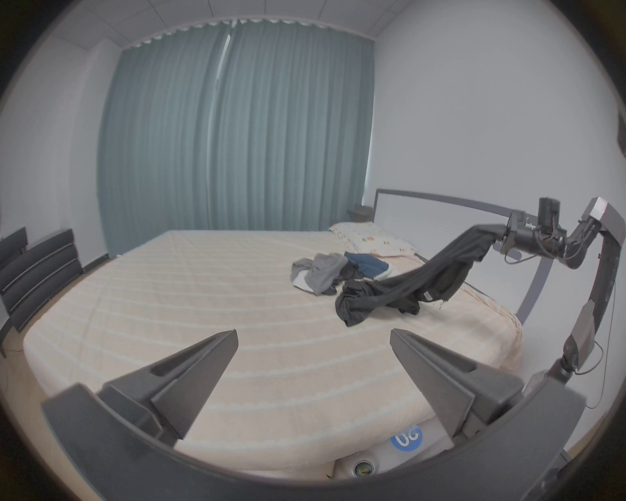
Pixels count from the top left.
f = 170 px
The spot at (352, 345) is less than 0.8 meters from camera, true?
yes

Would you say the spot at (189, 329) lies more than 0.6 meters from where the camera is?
no

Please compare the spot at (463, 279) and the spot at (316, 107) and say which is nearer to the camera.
the spot at (463, 279)

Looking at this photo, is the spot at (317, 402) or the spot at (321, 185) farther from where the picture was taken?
the spot at (321, 185)

